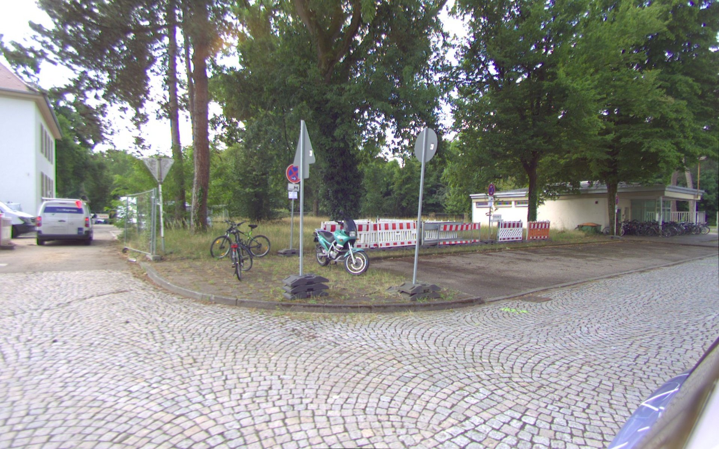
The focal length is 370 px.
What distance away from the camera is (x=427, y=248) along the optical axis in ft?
51.0

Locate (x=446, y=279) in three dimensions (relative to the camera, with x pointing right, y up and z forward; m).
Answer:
(2.26, -1.40, 9.11)

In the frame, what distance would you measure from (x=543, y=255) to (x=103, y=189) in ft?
261

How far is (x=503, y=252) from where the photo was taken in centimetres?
1552

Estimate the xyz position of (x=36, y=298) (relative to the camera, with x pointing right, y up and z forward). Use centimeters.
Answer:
(-547, -130, 639)

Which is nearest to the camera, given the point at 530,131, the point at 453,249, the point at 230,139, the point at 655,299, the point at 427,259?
the point at 655,299

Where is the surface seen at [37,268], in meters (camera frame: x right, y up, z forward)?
(-7.96, -1.17, 9.33)

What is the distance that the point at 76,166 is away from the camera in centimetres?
6698

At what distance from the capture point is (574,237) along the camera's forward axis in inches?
937

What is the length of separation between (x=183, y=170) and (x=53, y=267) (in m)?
10.8

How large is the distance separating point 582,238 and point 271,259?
21089 millimetres

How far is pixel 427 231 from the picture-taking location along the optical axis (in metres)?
15.9

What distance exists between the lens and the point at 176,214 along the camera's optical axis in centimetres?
2069

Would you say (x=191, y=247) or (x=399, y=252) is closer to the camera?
(x=191, y=247)

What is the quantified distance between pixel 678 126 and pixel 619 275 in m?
16.3

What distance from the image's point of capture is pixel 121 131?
13.1 m

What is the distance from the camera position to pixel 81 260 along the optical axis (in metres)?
11.1

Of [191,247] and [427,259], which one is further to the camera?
[427,259]

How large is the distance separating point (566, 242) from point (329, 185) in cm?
1321

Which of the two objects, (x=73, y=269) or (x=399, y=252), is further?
(x=399, y=252)

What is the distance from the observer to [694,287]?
27.2 ft

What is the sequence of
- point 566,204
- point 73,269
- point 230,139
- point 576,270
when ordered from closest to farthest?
1. point 73,269
2. point 576,270
3. point 230,139
4. point 566,204

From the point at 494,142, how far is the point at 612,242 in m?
10.1
